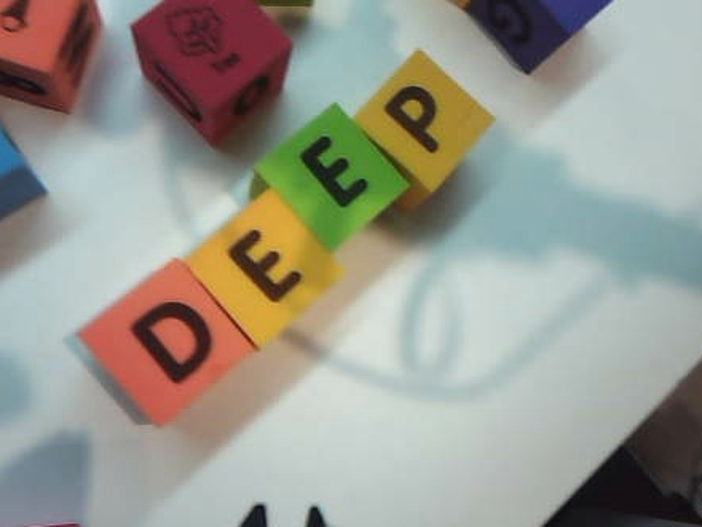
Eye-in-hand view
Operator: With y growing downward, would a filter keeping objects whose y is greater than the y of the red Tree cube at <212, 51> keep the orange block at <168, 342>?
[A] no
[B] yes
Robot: [B]
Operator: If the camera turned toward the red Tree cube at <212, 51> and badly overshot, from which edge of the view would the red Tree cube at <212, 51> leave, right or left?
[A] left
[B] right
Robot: [B]
